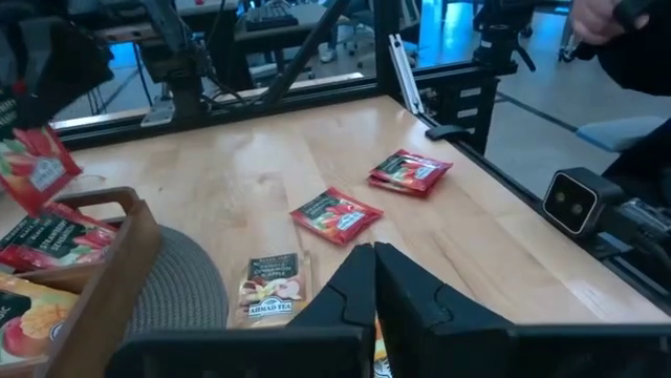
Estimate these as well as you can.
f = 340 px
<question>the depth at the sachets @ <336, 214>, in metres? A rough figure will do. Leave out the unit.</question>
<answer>0.35</answer>
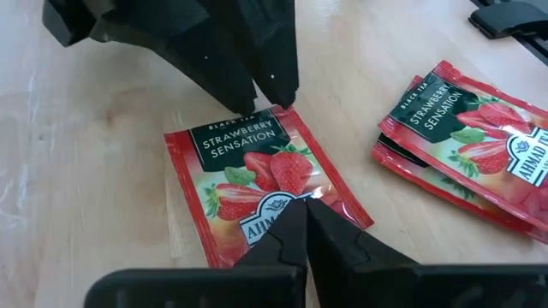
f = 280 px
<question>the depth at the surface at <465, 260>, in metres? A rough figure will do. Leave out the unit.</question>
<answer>0.10</answer>
